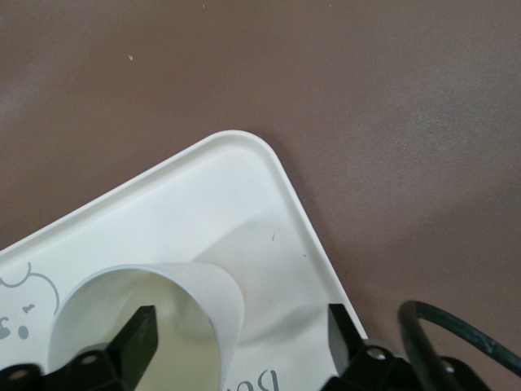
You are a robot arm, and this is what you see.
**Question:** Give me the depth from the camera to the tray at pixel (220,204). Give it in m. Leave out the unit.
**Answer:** 0.208

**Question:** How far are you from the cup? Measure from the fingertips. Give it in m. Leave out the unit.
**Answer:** 0.046

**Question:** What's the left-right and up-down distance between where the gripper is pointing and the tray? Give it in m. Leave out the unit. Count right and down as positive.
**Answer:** [-0.016, -0.050]

